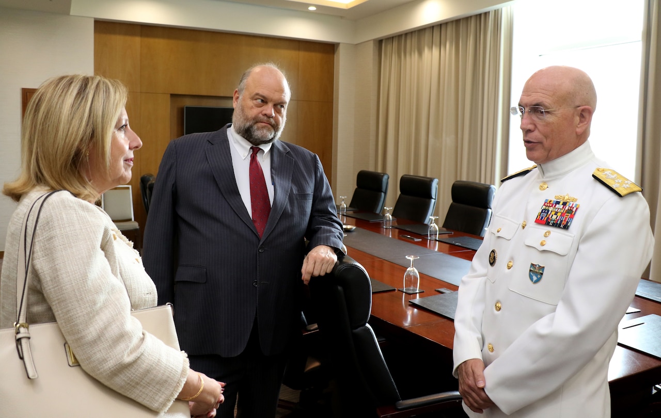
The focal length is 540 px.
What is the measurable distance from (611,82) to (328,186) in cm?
438

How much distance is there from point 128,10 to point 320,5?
2.60 m

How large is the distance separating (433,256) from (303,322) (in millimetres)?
1175

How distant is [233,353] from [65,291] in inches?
35.9

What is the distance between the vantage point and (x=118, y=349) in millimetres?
1098

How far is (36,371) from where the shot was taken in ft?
3.36

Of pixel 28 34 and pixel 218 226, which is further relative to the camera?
pixel 28 34

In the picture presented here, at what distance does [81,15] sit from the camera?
22.2 ft

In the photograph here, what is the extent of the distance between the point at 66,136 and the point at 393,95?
728 centimetres

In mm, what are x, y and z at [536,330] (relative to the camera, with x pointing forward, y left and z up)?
(1451, -558, -330)

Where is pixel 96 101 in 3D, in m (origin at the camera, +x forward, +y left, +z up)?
(1.17, 0.51, 0.23)

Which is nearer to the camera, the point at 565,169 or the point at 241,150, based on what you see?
the point at 565,169

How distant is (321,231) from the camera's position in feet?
6.59

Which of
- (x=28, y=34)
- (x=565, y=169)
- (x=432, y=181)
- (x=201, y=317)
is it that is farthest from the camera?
(x=28, y=34)

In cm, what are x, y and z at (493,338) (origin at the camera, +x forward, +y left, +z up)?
(163, -50, -39)

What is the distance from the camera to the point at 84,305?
1054mm

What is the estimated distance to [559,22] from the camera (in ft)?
19.2

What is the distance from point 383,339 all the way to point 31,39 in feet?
20.5

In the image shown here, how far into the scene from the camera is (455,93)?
704 cm

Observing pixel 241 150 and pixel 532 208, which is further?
pixel 241 150

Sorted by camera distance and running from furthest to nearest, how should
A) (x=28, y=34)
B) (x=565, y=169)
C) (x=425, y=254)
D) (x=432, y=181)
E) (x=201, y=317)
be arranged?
(x=28, y=34), (x=432, y=181), (x=425, y=254), (x=201, y=317), (x=565, y=169)

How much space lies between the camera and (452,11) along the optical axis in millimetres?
6699

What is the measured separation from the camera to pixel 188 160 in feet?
6.64
